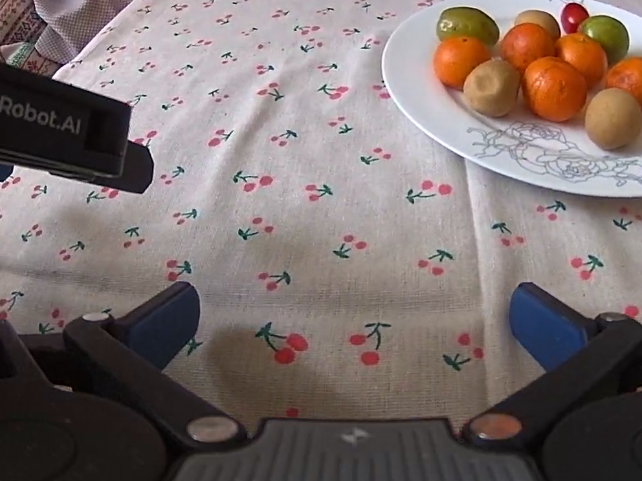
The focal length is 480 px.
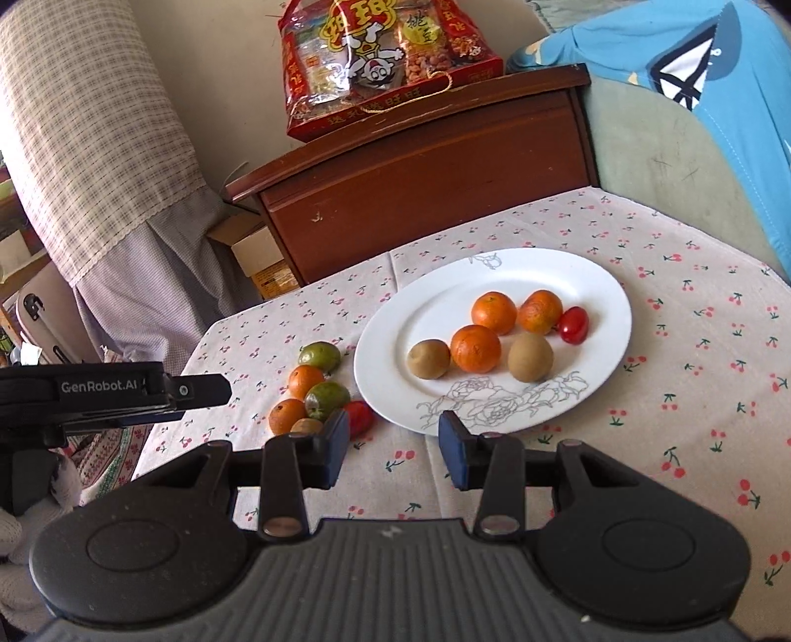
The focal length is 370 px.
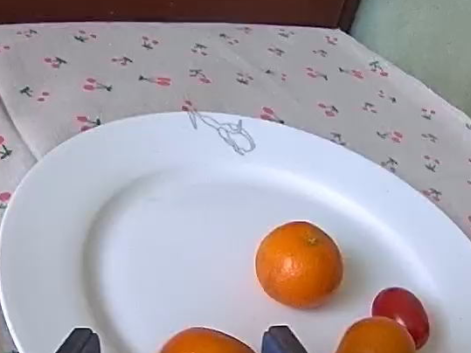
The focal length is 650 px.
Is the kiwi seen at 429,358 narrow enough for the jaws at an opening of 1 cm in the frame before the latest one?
No.

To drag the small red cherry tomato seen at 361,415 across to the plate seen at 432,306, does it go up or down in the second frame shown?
Up.

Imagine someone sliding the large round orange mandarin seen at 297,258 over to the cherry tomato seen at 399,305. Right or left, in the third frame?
Right.

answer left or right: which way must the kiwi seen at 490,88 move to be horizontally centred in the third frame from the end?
Left.

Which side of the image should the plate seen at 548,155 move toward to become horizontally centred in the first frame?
Left.

